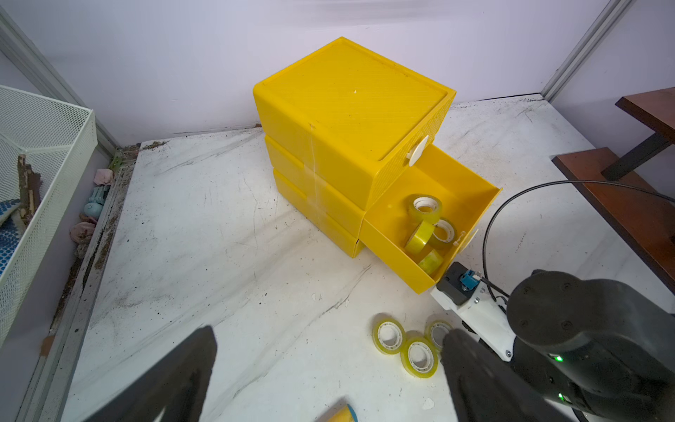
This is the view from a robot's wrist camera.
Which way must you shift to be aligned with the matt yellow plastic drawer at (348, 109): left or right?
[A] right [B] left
[A] right
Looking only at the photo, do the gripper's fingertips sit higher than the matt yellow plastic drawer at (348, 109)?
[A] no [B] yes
[A] no
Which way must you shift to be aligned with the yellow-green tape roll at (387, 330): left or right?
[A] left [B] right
[B] right
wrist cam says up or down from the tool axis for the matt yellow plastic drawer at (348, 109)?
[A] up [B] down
[A] up
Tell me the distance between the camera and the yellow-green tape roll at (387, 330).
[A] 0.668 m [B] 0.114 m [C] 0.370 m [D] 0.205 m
[C] 0.370 m
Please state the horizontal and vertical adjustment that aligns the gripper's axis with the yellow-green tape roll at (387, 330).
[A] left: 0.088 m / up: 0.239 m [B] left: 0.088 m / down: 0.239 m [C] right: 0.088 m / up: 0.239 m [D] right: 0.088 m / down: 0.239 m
[D] right: 0.088 m / down: 0.239 m
